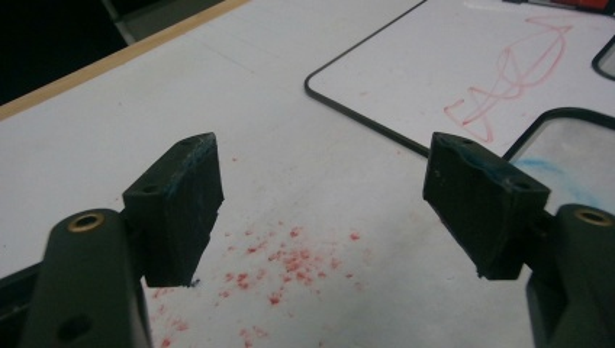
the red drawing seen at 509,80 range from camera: 0.22 m.
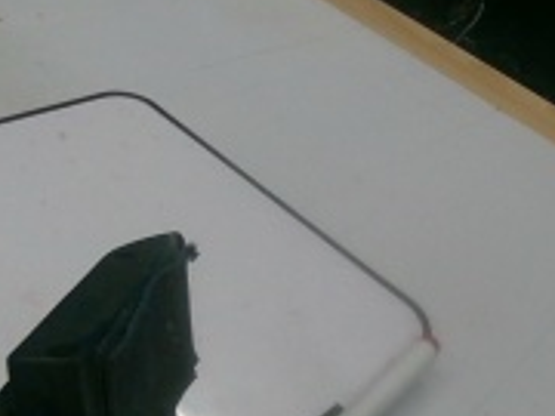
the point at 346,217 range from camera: 0.32 m.
